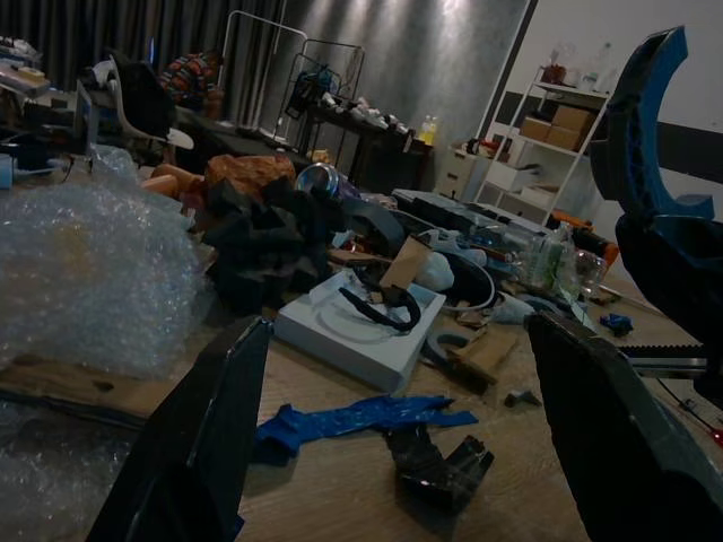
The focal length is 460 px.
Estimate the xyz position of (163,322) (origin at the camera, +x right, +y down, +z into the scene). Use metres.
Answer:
(-0.119, 0.032, 0.267)

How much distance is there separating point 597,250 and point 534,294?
0.898ft

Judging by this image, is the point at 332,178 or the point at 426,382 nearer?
the point at 426,382

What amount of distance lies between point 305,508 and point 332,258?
292 mm

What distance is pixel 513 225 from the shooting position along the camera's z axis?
0.898 meters

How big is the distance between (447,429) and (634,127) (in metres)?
0.231

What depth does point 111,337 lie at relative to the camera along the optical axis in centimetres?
24.5

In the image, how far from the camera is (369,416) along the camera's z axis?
296 mm

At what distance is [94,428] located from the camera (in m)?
0.212

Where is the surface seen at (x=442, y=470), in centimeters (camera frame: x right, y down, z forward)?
(4.4, 11.7, 26.4)

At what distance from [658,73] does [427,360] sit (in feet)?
0.953

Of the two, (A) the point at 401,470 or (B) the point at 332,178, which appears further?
(B) the point at 332,178

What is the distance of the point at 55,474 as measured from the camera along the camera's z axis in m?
0.189

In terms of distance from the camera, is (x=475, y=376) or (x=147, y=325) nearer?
(x=147, y=325)

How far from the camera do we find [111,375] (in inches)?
9.44

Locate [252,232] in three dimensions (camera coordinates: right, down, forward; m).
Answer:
(-0.090, -0.029, 0.361)

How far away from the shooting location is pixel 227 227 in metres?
0.344

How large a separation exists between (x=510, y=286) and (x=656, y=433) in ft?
2.000

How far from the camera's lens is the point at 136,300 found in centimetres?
24.8

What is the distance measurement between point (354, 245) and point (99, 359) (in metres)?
0.385

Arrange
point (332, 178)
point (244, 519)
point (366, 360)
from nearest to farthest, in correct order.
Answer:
point (244, 519) < point (366, 360) < point (332, 178)

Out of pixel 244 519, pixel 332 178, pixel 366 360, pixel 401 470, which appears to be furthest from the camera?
pixel 332 178

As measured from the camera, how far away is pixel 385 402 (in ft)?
1.026
